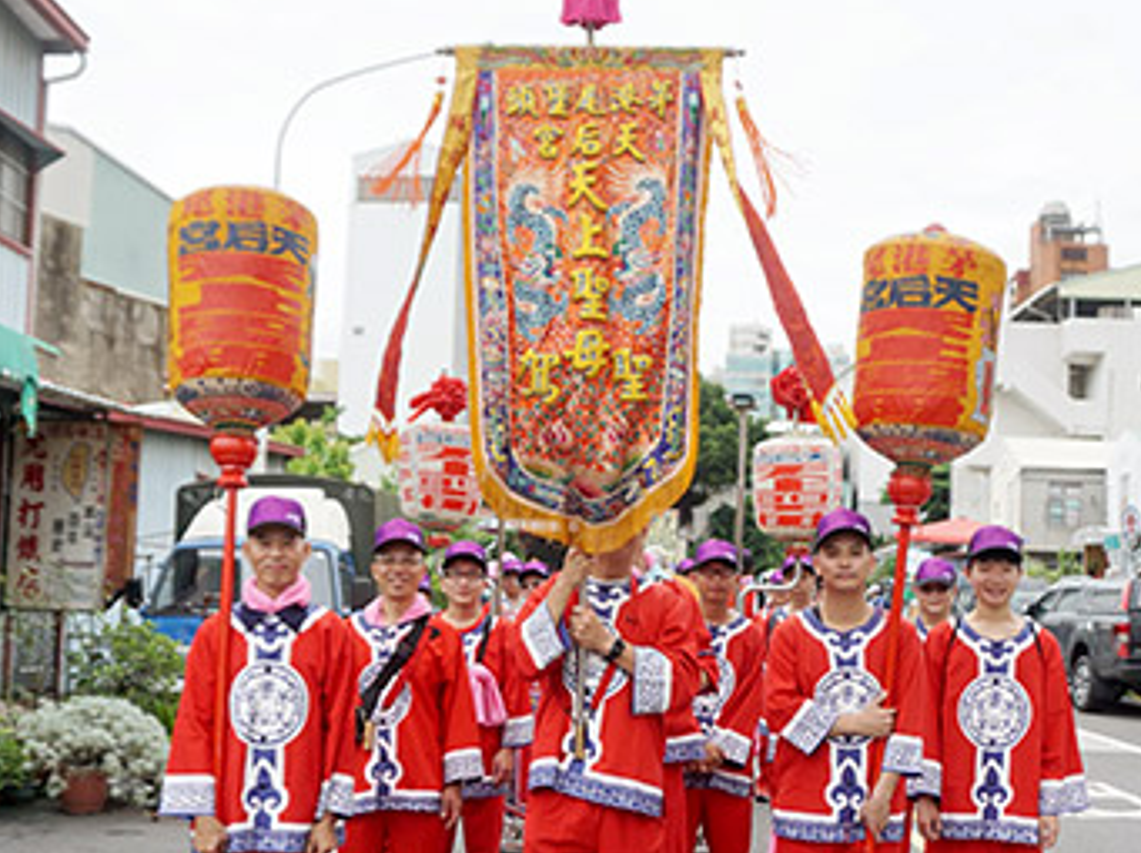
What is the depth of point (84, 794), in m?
7.918
